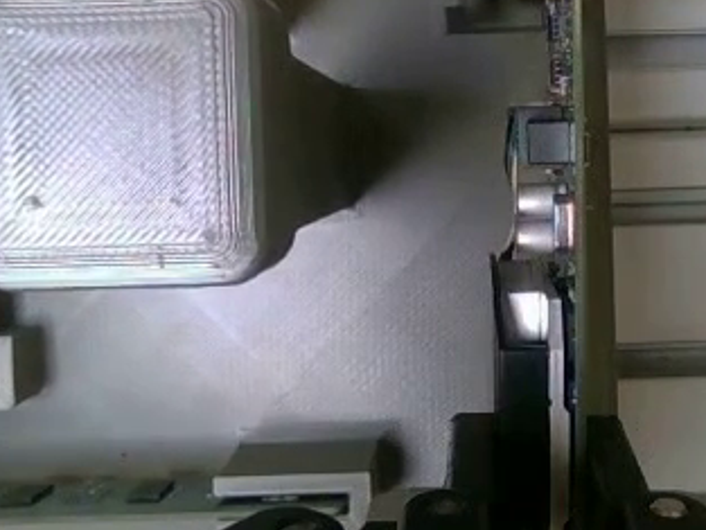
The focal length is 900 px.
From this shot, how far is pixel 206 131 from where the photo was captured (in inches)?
3.24

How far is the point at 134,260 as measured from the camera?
0.085 meters

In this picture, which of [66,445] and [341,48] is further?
[66,445]

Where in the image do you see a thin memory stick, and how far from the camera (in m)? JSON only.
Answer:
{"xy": [23, 492], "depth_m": 0.232}

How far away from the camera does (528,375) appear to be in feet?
0.498

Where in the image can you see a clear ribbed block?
[116,127]

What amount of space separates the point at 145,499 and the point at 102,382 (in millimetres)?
31

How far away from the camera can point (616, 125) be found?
21.6cm

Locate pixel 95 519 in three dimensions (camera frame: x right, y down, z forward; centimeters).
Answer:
(-5.8, 5.8, 22.1)

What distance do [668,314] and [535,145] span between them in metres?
0.093

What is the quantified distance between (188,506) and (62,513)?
3.0 centimetres

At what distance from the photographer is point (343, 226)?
22.1cm

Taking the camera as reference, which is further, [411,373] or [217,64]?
[411,373]

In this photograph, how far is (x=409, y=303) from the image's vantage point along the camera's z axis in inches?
8.72

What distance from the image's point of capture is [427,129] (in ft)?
0.707

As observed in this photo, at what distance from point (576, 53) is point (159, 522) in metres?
0.145

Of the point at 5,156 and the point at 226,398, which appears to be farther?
the point at 226,398

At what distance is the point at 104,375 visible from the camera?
0.764 ft

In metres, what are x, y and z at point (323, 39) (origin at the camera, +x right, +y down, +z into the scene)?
(-0.007, -0.055, 0.216)
